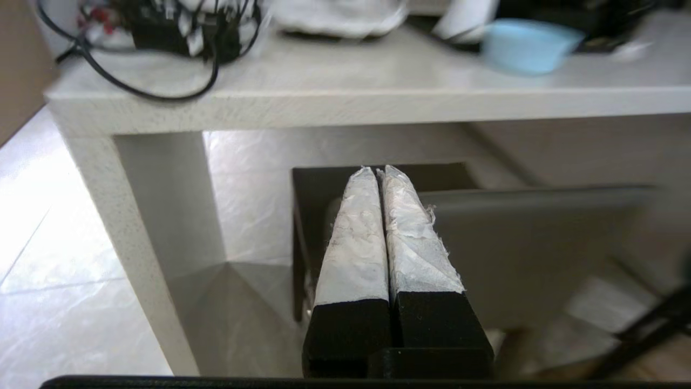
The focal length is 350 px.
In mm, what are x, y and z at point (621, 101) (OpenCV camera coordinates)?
(384, -142, 495)

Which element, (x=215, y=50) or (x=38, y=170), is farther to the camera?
(x=38, y=170)

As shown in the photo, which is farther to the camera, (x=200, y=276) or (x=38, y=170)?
(x=38, y=170)

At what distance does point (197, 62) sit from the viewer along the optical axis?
40.2cm

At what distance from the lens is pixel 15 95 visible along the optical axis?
1958mm

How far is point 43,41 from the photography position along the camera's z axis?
2265 mm

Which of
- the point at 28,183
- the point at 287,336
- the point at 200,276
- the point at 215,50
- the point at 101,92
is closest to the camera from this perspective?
the point at 101,92

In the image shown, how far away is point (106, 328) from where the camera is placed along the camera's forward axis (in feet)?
3.494

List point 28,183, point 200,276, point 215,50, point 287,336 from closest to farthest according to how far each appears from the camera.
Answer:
point 215,50 < point 200,276 < point 287,336 < point 28,183

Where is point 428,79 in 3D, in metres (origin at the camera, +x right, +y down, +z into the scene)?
(0.097, -0.148, 0.428)

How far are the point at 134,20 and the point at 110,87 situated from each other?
0.133 meters

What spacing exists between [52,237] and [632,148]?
2.224 meters

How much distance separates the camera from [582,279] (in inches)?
18.19

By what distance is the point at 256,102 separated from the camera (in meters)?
0.357

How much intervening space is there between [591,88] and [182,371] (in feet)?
2.526

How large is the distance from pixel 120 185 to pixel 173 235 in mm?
182

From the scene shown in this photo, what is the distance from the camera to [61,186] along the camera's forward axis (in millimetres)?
1597

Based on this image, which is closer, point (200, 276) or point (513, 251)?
point (513, 251)

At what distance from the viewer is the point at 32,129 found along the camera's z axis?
198.5cm

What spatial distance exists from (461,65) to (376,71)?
0.474 ft

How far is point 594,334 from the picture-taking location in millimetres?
1189

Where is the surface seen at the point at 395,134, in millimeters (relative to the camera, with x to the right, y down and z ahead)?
(298, -426, 2240)

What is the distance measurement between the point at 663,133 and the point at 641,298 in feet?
1.995
